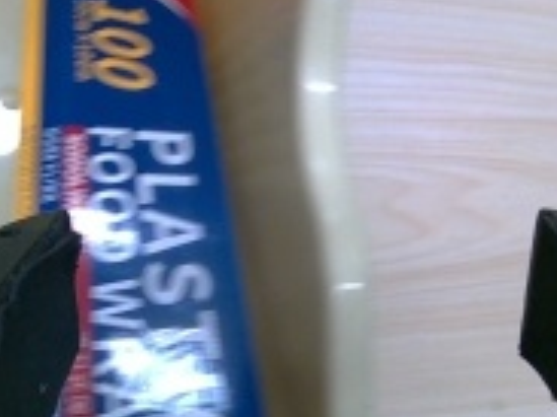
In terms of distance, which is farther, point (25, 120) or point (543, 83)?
point (543, 83)

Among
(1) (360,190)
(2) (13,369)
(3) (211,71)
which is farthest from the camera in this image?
(1) (360,190)

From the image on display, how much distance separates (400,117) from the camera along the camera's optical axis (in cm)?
31.5

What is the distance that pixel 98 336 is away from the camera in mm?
138

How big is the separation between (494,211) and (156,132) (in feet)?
0.691

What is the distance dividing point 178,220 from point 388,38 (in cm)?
19.1

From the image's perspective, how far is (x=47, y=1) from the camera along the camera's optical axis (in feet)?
0.614

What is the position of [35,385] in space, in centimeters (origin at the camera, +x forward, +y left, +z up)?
(8.2, 3.1, -2.2)

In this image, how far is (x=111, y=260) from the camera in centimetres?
14.8

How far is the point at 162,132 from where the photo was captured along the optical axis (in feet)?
0.564

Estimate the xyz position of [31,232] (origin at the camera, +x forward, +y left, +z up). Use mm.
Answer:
(89, 34, -3)

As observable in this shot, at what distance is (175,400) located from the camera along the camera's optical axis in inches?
5.40

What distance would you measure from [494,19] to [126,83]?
0.221 m

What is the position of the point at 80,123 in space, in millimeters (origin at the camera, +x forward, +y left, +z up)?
(166, 51, 22)

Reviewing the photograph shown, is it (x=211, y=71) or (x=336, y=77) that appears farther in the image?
(x=211, y=71)

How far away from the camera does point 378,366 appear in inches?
12.21

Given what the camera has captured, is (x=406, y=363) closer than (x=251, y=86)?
No

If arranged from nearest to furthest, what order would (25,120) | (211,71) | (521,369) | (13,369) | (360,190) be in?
(13,369) < (25,120) < (211,71) < (360,190) < (521,369)

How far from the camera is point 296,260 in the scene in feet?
0.481

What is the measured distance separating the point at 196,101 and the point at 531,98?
217 mm

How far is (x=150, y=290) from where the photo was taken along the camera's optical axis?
5.79 inches

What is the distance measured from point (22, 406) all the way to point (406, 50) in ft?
0.897

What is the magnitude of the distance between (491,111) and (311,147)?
8.22 inches
